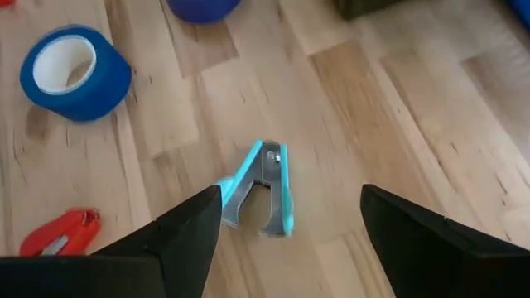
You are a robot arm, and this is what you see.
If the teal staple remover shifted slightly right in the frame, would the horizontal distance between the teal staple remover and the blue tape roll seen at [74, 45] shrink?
no
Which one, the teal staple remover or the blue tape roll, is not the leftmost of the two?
the teal staple remover
